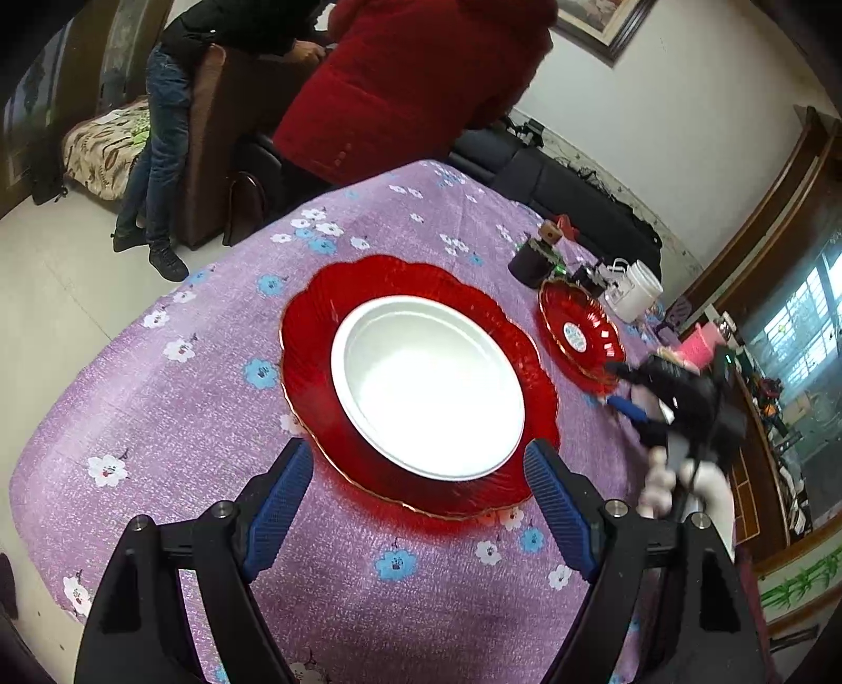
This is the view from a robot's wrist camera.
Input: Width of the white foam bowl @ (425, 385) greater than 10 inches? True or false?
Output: false
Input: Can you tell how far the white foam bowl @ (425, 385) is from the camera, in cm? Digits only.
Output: 23.5
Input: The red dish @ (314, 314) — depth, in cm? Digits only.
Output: 19.1
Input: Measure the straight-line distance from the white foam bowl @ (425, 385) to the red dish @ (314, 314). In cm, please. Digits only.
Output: 9.4
